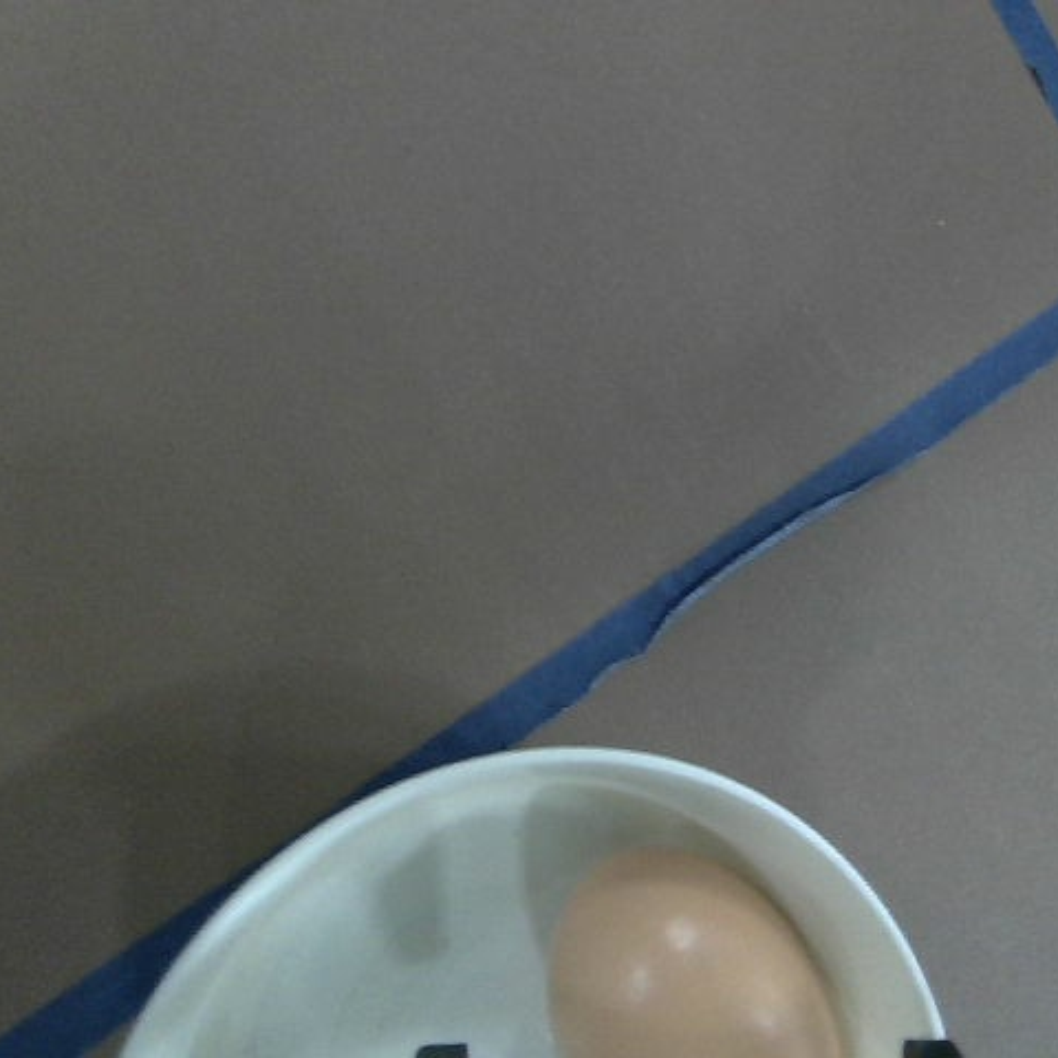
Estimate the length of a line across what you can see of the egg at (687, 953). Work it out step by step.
Physical size ≈ 4.4 cm
Opposite edges: (552, 953), (807, 953)
Size in pixels = 807 - 552 = 255 px
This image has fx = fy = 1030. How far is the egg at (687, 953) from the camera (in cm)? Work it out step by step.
Depth = focal length × physical size / size in pixels = 1030 × 4.4 / 255 = 17.8 cm
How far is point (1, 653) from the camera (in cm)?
16.6
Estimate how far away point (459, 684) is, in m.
0.184
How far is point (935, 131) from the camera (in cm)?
21.6
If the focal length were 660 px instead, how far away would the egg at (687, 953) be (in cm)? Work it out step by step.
Depth = focal length × physical size / size in pixels = 660 × 4.4 / 255 = 11.4 cm
